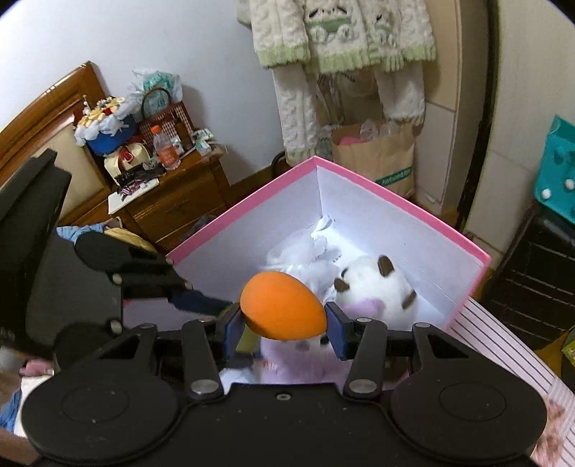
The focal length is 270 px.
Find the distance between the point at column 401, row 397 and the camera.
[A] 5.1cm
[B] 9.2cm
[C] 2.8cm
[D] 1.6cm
A
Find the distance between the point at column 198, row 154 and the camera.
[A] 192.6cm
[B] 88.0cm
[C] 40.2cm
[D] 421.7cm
B
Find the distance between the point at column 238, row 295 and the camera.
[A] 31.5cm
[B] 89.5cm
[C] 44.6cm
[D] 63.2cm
A
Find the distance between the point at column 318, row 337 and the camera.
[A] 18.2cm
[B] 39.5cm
A
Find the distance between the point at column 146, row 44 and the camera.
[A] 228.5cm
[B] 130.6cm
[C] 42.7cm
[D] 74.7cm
D
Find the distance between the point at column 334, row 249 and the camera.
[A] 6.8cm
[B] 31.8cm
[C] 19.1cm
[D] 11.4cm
B
